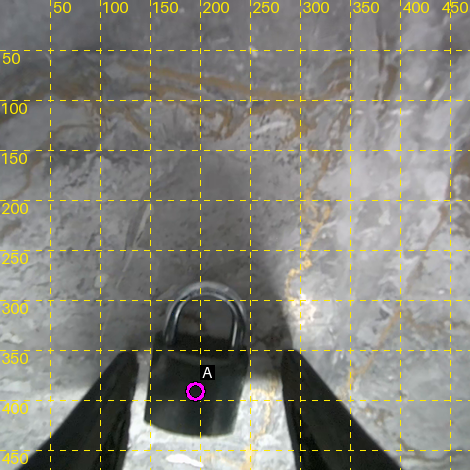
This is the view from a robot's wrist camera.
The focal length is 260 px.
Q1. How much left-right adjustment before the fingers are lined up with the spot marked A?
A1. Left by 0.004 metres

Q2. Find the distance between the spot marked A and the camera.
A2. About 0.084 metres

